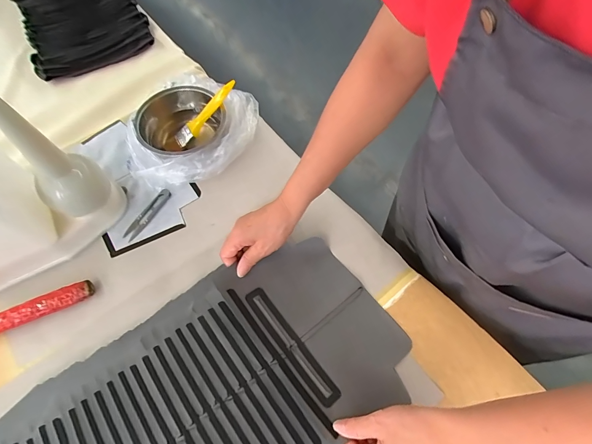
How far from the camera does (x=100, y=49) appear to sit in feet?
2.318

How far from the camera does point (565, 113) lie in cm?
17.9

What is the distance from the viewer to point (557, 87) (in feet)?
0.569

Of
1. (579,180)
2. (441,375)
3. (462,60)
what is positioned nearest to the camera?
(579,180)

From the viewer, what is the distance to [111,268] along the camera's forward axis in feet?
1.683

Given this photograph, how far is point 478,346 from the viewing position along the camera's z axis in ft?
1.472

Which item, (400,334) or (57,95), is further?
(57,95)

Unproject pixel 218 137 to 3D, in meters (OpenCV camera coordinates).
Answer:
(-0.126, -0.137, 0.539)

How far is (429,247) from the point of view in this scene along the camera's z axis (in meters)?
0.522

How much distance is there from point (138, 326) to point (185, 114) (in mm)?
382

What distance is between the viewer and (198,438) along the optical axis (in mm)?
403

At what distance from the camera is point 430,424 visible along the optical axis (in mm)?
319

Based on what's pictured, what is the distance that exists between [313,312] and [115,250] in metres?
0.325

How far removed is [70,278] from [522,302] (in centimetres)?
61.8

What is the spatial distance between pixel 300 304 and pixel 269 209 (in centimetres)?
14.4

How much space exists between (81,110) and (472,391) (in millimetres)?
815

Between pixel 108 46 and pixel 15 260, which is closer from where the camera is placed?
pixel 15 260

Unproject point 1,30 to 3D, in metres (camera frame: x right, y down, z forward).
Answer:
(-0.767, -0.501, 0.867)

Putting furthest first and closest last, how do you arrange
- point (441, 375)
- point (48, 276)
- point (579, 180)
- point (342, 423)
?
point (48, 276)
point (441, 375)
point (342, 423)
point (579, 180)

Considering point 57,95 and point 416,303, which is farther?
point 57,95

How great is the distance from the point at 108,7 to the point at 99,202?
20.71 inches

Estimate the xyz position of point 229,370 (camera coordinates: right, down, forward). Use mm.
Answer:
(-88, 197, 441)

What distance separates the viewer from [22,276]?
492 millimetres
